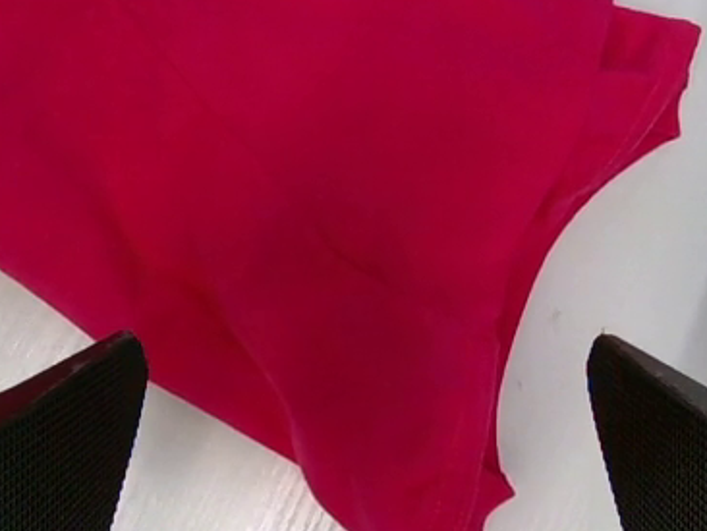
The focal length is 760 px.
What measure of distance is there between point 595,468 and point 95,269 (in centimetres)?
18.8

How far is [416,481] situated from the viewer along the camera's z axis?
237mm

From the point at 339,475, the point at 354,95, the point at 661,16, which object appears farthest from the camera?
the point at 661,16

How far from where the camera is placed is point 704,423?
100 millimetres

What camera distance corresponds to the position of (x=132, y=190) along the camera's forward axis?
0.245 meters

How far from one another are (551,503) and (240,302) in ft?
0.436

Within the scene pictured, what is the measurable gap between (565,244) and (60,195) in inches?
6.92

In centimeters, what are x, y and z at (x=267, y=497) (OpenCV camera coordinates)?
(-2.9, 7.7, 25.3)

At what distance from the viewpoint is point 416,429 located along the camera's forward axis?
243 millimetres

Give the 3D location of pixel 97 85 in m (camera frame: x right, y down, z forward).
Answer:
(-0.082, -0.058, 0.244)

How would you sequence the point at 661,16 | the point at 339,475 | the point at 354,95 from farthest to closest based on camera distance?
the point at 661,16, the point at 354,95, the point at 339,475

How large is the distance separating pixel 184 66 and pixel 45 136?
4.9cm

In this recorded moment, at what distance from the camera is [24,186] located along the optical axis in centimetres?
24.0

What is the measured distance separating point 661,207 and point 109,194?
20.2 cm

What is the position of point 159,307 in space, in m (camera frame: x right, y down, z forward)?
(-0.062, 0.014, 0.245)

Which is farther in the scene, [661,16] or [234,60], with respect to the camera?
[661,16]

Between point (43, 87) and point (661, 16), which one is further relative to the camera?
point (661, 16)

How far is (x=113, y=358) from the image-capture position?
0.452ft

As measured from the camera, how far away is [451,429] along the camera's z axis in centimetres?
24.1

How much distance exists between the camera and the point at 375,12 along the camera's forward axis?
260 mm

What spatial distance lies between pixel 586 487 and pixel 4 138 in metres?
0.232

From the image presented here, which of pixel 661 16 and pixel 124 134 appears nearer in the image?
pixel 124 134

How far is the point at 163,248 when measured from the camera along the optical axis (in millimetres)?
246
